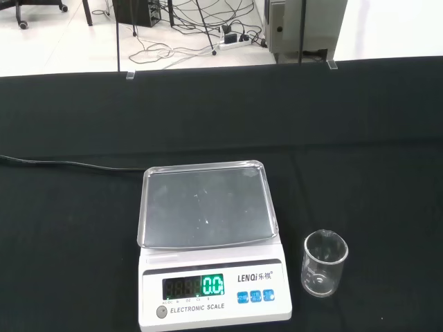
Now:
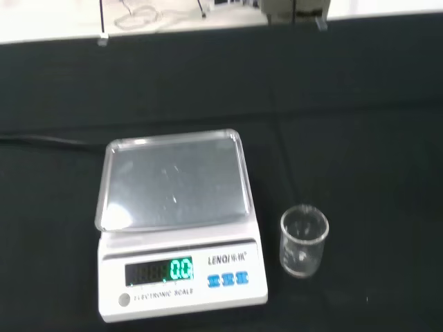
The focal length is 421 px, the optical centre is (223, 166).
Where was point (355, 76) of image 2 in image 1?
[365, 114]
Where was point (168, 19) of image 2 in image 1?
[180, 55]
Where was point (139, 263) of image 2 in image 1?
[176, 279]
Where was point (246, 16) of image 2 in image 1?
[255, 54]
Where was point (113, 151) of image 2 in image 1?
[150, 177]
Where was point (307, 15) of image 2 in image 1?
[312, 54]
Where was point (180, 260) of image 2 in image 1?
[212, 277]
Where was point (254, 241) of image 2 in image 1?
[279, 262]
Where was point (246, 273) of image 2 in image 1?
[272, 291]
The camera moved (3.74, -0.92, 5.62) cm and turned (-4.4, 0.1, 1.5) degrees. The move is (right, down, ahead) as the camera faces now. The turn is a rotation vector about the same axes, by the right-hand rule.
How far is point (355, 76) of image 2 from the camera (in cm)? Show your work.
Same point in image 1: (365, 114)
Lens distortion: small
Corrected for the turn = (365, 114) rotated by (4.4, -0.1, -1.5) degrees = (364, 77)
Shift in x = 364 - 355 = 9 px, too small to triangulate
Estimated depth ≈ 80.6 cm
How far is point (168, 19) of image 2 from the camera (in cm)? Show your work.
Same point in image 1: (180, 55)
Lens distortion: small
Corrected for the turn = (180, 55) rotated by (4.4, -0.1, -1.5) degrees = (175, 21)
Shift in x = 175 - 168 = 7 px, too small to triangulate
Estimated depth ≈ 263.9 cm
